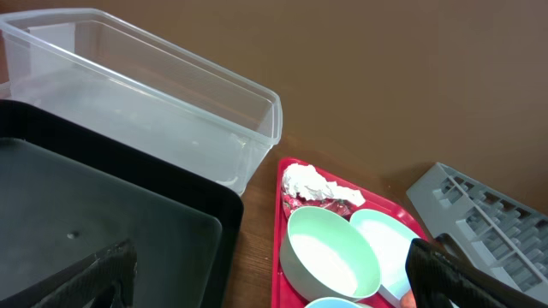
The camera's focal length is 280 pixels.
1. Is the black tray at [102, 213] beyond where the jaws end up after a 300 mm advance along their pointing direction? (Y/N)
N
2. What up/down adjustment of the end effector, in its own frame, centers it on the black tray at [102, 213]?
Move 96 mm down.
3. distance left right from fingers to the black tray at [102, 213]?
Just about 166 mm to the left.
